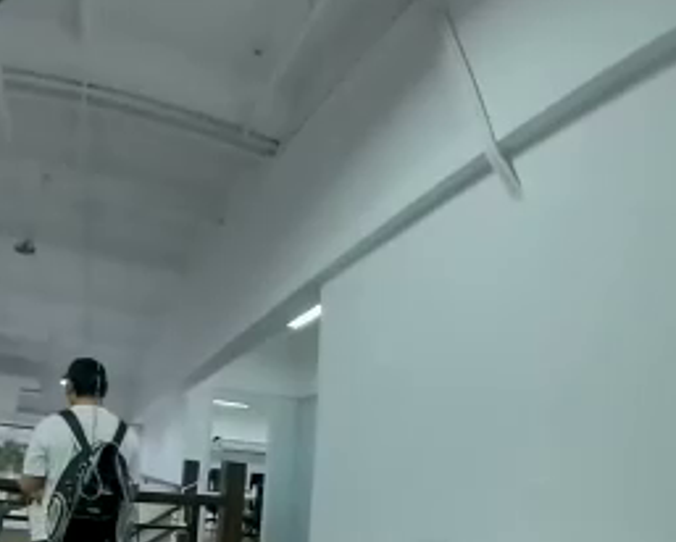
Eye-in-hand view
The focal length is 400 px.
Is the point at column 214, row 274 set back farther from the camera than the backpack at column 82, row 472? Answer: yes
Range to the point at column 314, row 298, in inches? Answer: approx. 85.6 in
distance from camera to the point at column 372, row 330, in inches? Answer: approx. 61.8 in
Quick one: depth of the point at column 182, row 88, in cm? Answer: approx. 248.3 cm
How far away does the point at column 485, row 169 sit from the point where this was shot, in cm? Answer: approx. 132.6 cm
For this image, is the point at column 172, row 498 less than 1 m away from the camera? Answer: no
